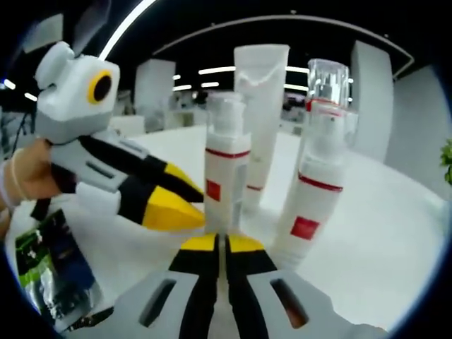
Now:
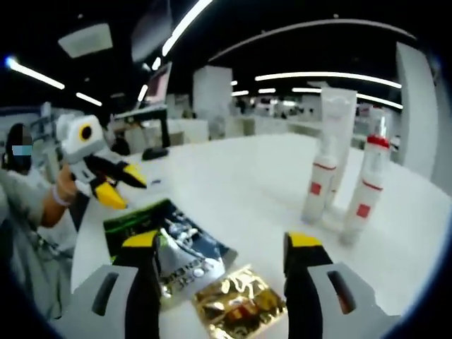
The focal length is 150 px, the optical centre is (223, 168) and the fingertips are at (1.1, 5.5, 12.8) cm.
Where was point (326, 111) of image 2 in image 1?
[240, 74]
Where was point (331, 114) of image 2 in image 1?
[247, 78]
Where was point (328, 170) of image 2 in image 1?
[231, 158]
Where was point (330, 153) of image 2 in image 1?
[234, 128]
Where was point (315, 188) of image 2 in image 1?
[212, 190]
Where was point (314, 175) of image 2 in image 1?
[208, 169]
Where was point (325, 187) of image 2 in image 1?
[230, 185]
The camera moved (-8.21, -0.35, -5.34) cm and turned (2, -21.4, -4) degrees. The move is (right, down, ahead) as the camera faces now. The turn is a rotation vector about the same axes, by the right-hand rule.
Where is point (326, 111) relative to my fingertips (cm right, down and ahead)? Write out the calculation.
Match in image 1: (240, 74)
Lens distortion: too large to triangulate
Depth ≈ 17.3 cm
Right of the camera ≈ 15.3 cm
Down from the camera ≈ -8.6 cm
Offset = (right, down, depth) - fingertips = (15.3, -8.6, 17.3) - (1.1, 5.5, 12.8) = (14.2, -14.1, 4.5) cm
If I closed now, would that point be between the fingertips? no
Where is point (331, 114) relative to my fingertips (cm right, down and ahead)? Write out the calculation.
Match in image 1: (247, 78)
Lens distortion: too large to triangulate
Depth ≈ 16.5 cm
Right of the camera ≈ 15.6 cm
Down from the camera ≈ -7.9 cm
Offset = (right, down, depth) - fingertips = (15.6, -7.9, 16.5) - (1.1, 5.5, 12.8) = (14.5, -13.4, 3.7) cm
If I closed now, would that point be between the fingertips? no
